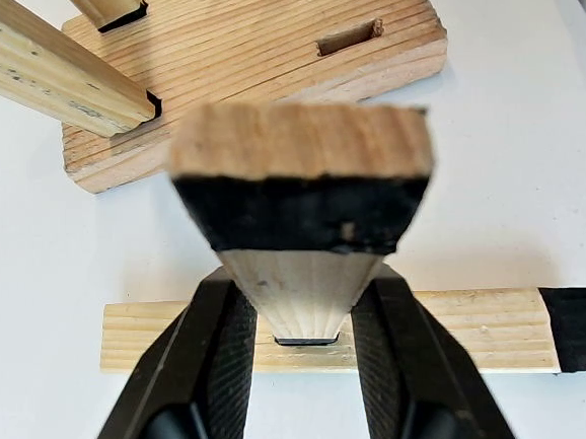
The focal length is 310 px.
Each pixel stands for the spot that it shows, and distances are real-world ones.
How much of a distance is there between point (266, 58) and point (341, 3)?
0.180 feet

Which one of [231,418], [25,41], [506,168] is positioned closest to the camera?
[231,418]

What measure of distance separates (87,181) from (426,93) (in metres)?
0.220

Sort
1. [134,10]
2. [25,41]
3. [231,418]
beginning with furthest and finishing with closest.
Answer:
1. [134,10]
2. [25,41]
3. [231,418]

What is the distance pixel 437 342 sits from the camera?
0.059m

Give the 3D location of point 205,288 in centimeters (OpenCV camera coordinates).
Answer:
(-2.1, 1.6, 7.1)

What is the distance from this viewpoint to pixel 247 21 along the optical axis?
204 mm

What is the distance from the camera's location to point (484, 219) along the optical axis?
0.159 meters

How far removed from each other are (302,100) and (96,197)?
15.5 centimetres

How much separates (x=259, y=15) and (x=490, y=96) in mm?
148

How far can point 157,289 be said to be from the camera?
7.20 inches

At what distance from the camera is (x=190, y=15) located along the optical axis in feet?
0.706

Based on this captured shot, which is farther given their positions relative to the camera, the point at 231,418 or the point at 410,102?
the point at 410,102

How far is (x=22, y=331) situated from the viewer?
191mm

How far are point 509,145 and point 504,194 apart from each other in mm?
30

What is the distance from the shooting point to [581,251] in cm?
14.4

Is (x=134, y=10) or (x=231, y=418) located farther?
(x=134, y=10)

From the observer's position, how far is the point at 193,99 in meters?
0.189

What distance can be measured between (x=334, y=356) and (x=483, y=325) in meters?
0.064

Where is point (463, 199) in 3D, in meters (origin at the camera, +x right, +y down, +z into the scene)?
(0.091, -0.010, 0.165)

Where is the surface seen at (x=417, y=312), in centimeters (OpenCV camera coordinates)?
(2.6, 2.0, 6.4)

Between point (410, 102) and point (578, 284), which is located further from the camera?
point (410, 102)

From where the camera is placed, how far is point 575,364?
0.117 meters
